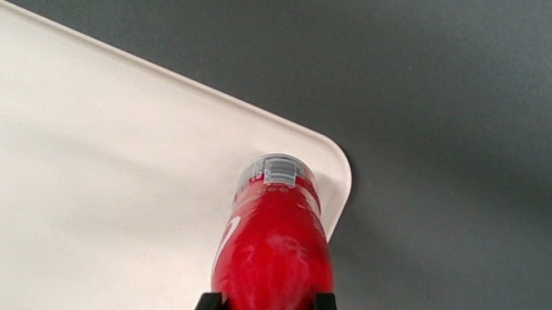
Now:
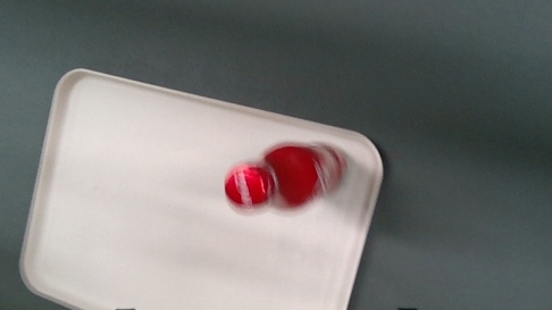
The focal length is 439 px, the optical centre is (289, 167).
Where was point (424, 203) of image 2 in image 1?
[392, 236]
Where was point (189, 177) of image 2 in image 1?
[83, 157]
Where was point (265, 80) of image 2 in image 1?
[211, 41]
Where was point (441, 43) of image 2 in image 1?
[447, 39]
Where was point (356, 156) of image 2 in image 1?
[317, 164]
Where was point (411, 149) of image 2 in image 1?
[389, 166]
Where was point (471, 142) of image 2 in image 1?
[462, 169]
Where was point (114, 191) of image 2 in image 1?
out of view
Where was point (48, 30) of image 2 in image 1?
out of view
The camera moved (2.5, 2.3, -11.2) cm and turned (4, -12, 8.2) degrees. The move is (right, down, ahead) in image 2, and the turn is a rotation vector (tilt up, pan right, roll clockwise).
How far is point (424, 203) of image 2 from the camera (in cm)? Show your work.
In image 1: (392, 236)
Lens distortion: small
Corrected for the turn = (392, 236) rotated by (-4, 12, -8.2) degrees = (510, 251)
Shift in x = 510 - 424 = 86 px
Pixels from centre = 510 - 289 = 221 px
Depth = (focal length * move right - pixels from centre * move ahead) / shift = (439 * 2.5 - 221 * (-11.2)) / 86 = (1097.5 - (-2475.2)) / 86 = 3572.7 / 86 = 41.5 cm
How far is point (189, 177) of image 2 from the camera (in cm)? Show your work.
In image 1: (83, 157)
Lens distortion: small
Corrected for the turn = (83, 157) rotated by (-4, 12, -8.2) degrees = (189, 209)
Shift in y = 209 - 177 = 32 px
Pixels from centre = 209 - 167 = 42 px
Depth = (focal length * move down - pixels from centre * move ahead) / shift = (439 * 2.3 - 42 * (-11.2)) / 32 = (1009.7 - (-470.4)) / 32 = 1480.1 / 32 = 46.3 cm
